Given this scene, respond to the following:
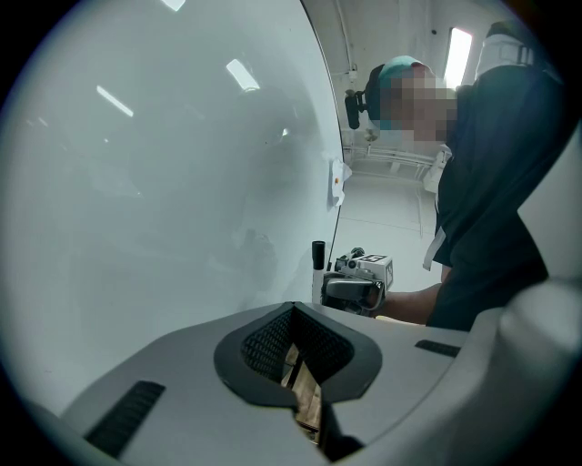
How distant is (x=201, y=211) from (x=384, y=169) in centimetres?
292.1

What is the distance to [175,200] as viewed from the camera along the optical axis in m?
0.079

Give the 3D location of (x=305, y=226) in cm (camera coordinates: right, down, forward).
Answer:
(3.0, -1.8, 30.8)

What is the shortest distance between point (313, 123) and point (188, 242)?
0.344 metres

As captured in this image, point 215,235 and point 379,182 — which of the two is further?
point 379,182

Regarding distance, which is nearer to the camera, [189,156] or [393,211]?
[189,156]

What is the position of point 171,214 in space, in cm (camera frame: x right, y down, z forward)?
(-8.4, -1.4, 7.7)

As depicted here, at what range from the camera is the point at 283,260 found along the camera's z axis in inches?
9.45

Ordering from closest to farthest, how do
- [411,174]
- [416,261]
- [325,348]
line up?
[325,348] < [416,261] < [411,174]

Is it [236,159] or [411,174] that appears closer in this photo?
[236,159]

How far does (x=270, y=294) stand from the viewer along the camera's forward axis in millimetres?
216

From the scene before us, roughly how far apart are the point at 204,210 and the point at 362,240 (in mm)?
2235

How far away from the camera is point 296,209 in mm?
257

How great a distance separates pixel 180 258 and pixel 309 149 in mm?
298

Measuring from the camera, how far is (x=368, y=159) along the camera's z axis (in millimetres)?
1977

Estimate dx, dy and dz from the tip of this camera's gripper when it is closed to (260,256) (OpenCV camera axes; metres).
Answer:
(-0.050, -0.024, 0.069)

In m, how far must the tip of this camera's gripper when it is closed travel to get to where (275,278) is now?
0.122

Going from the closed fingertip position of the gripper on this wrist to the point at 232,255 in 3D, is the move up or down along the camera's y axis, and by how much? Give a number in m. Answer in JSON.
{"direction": "up", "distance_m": 0.031}

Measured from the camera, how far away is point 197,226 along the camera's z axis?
3.84 inches

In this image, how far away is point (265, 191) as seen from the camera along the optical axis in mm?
167

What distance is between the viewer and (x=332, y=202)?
0.549 m

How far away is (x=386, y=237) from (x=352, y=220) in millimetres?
610

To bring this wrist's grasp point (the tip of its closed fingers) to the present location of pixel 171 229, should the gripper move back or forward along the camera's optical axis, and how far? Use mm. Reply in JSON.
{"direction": "back", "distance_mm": 31}

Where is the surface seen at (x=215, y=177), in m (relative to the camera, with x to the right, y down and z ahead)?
(-0.066, -0.048, 0.104)

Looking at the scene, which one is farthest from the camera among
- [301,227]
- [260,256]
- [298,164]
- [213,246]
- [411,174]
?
[411,174]

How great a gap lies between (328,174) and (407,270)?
2091mm

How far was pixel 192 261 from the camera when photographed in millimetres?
96
